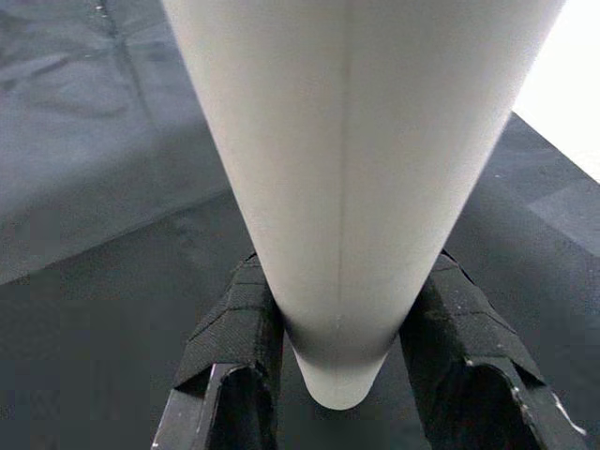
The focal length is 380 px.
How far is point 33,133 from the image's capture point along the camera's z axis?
235mm

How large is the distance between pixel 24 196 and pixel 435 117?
238mm

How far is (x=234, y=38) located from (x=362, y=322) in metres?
0.049

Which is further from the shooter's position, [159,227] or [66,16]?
[66,16]

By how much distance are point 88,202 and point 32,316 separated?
0.062 metres

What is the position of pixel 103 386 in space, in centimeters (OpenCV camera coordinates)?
(-7.7, 6.4, 14.6)

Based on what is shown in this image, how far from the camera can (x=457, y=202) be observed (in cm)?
5.3

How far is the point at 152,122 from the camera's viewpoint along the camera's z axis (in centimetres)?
22.7

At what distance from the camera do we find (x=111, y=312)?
0.536ft

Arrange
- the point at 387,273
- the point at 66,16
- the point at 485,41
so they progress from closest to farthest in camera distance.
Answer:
the point at 485,41 < the point at 387,273 < the point at 66,16

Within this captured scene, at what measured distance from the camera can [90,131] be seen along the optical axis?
0.753ft

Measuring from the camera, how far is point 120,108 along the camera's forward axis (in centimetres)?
23.7

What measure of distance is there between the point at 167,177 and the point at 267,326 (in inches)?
6.13

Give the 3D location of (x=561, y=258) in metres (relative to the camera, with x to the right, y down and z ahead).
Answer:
(0.110, 0.015, 0.162)

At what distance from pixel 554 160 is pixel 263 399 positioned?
19.7 cm

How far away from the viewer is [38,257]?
184mm

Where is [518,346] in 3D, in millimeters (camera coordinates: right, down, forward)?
(36, 21, 63)

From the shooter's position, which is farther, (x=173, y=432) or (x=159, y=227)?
(x=159, y=227)

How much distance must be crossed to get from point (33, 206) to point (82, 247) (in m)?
0.047

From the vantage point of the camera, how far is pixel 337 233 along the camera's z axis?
51 mm

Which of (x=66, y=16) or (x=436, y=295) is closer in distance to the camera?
(x=436, y=295)

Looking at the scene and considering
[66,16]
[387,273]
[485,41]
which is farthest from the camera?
[66,16]

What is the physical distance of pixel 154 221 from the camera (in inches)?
7.38
